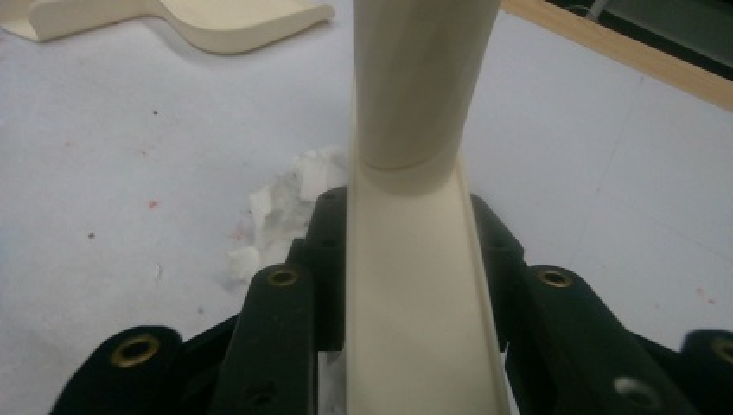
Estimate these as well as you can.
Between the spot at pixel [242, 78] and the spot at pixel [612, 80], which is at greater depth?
spot at pixel [612, 80]
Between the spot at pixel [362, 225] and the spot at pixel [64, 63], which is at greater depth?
spot at pixel [64, 63]
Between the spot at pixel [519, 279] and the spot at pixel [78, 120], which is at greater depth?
spot at pixel [78, 120]
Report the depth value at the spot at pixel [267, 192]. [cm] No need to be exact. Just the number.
19
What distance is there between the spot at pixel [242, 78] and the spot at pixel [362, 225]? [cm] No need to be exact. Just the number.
19
